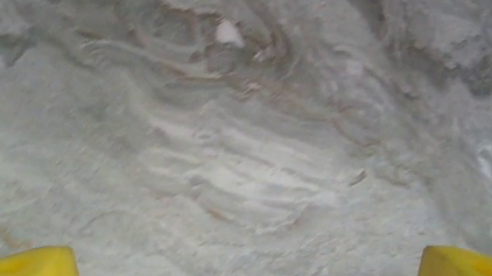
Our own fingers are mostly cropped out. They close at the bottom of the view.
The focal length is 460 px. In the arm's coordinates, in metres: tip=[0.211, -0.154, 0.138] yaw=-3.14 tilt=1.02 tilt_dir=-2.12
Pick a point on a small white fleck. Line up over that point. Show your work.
Small white fleck: pixel (230, 32)
Where the gripper would land: (40, 270)
Error right in the picture ≈ 0.095 m
Error up in the picture ≈ 0.146 m
Picture right, in the arm's axes = (cos(yaw), sin(yaw)) = (cos(-3.14), sin(-3.14)) = (-1.000, -0.002)
Picture up, in the arm's axes = (-sin(yaw), cos(yaw)) = (0.002, -1.000)
Move = error right × picture right + error up × picture up = 0.095 × (-1.000, -0.002) + 0.146 × (0.002, -1.000) = (-0.095, -0.146) m
Goal = tip + move = (0.211, -0.154) + (-0.095, -0.146) = (0.116, -0.300) m
Distance to move = √((-0.095)² + (-0.146)²) = 0.174 m
Lined up to begin with (within 0.02 m)? 0.174 ≥ 0.02, so no
